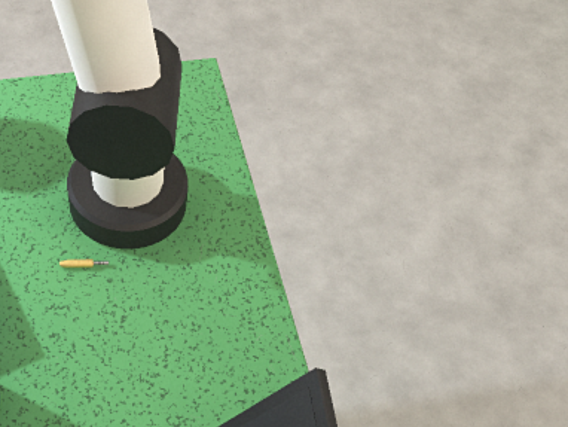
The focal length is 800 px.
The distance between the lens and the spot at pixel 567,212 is 1.764 m.
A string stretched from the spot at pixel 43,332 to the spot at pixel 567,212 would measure 1.370 m.
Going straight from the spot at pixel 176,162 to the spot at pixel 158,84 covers 0.132 m.
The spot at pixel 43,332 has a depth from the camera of 0.640 m.
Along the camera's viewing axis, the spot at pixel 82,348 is 0.637 m out.
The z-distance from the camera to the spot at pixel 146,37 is 0.570 m.
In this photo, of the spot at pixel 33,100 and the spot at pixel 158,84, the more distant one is the spot at pixel 33,100.
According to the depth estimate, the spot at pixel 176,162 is 0.726 m from the camera.
